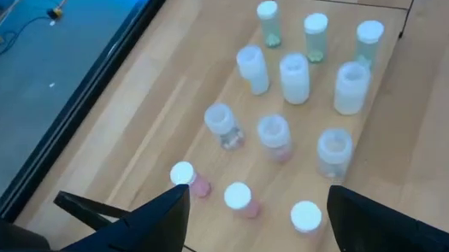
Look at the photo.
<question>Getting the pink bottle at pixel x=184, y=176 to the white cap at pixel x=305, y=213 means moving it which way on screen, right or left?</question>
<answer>right</answer>
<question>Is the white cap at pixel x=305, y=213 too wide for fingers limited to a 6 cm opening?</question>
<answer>No</answer>
